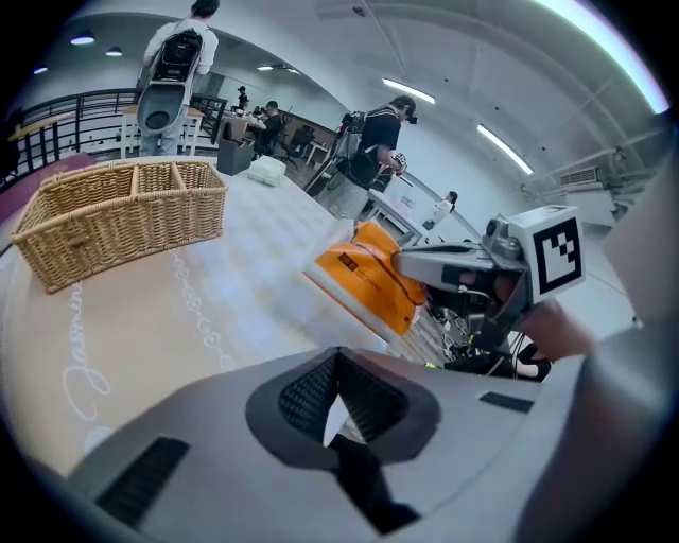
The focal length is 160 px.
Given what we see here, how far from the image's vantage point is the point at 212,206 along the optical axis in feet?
0.62

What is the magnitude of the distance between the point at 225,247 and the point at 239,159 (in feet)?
1.24

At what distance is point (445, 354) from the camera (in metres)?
1.66

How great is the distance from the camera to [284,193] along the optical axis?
1.615 ft

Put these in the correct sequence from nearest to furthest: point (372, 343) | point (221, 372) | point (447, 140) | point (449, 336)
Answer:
point (221, 372) → point (372, 343) → point (449, 336) → point (447, 140)

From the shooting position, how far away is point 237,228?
27.2 centimetres

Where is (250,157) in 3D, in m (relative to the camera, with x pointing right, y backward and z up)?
(-0.326, -0.472, 0.417)

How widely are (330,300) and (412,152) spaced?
4.51m

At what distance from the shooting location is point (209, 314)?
0.15m

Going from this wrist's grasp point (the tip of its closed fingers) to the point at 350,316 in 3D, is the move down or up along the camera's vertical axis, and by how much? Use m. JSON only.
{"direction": "down", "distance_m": 0.028}

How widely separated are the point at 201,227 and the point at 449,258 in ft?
1.07

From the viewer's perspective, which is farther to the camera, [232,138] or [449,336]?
[449,336]

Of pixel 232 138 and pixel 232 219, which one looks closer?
pixel 232 219

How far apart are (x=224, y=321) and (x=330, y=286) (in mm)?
133

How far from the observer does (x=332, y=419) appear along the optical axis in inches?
5.66

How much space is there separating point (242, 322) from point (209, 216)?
0.17 m

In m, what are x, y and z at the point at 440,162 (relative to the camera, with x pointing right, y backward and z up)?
(2.385, -2.982, 2.545)

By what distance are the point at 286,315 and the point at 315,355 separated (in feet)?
0.43

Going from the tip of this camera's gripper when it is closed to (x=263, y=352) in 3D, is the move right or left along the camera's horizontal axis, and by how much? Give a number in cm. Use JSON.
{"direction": "left", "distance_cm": 9.5}

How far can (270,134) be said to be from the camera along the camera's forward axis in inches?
79.88

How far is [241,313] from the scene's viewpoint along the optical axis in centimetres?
17.9

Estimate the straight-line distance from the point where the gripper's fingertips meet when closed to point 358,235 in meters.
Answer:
0.11

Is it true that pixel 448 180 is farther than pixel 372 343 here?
Yes

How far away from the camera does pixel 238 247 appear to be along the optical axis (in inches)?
9.63

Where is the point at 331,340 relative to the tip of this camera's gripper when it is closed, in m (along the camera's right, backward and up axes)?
(-0.020, -0.111, -0.049)

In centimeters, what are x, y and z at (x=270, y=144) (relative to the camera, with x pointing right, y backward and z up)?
(-119.1, -219.7, 215.8)

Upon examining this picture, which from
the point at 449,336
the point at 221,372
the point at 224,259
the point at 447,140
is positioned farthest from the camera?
the point at 447,140
